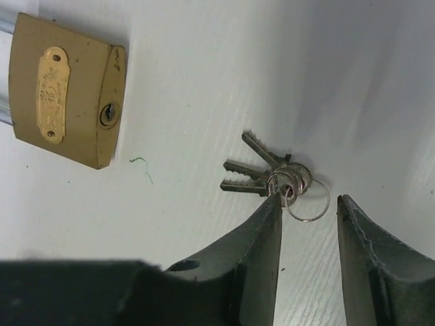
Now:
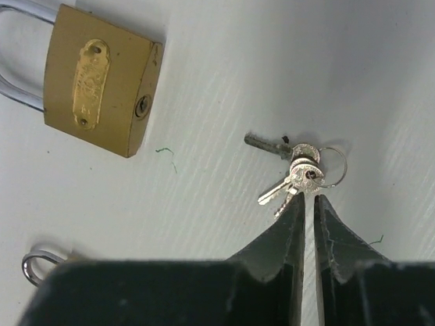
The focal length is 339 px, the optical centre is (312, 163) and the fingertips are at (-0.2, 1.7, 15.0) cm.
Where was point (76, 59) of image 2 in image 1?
[36, 68]
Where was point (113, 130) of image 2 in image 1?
[80, 140]
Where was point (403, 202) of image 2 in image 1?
[395, 207]
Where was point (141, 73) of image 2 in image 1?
[102, 78]
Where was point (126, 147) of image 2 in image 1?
[94, 158]
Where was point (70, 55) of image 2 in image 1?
[31, 65]
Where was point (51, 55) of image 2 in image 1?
[13, 65]
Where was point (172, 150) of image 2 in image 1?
[146, 159]
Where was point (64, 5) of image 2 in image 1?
[22, 13]
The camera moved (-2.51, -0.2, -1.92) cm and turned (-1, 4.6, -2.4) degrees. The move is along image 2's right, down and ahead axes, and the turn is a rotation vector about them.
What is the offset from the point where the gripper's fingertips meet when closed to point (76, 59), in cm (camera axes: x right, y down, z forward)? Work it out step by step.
In image 1: (36, 68)
Lens distortion: small
Without the rotation = (36, 68) rotated by (1, -4.6, 2.4) degrees = (-9, 41)
Parallax in x = -9 - 76 = -85 px
Pixels from centre = -9 - 312 = -321 px
Depth = (focal length * move right - pixels from centre * move ahead) / parallax = (339 * (-2.51) - (-321) * (-1.92)) / (-85) = (-850.89 - 616.32) / (-85) = -1467.21 / (-85) = 17.3 cm
Right of the camera ≈ -12.2 cm
Down from the camera ≈ -5.4 cm
From the fingertips = (right, down, depth) - fingertips = (-12.2, -5.4, 17.3) - (-0.2, 1.7, 15.0) = (-12.0, -7.1, 2.3) cm
Between the fingers? no
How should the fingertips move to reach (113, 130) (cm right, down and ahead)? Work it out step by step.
In image 1: (80, 140)
Lens distortion: small
Without the rotation = (80, 140) rotated by (1, -4.6, 2.4) degrees = (39, 122)
Parallax in x = 39 - 113 = -74 px
Pixels from centre = 39 - 312 = -273 px
Depth = (focal length * move right - pixels from centre * move ahead) / parallax = (339 * (-2.51) - (-273) * (-1.92)) / (-74) = (-850.89 - 524.16) / (-74) = -1375.05 / (-74) = 18.6 cm
Right of the camera = (x - centre x) * depth / focal length = (113 - 312) * 18.6 / 339 = -10.9 cm
Down from the camera = (y - centre y) * depth / focal length = (130 - 163) * 18.6 / 339 = -1.8 cm
From the fingertips = (right, down, depth) - fingertips = (-10.9, -1.8, 18.6) - (-0.2, 1.7, 15.0) = (-10.7, -3.5, 3.6) cm
Between the fingers? no
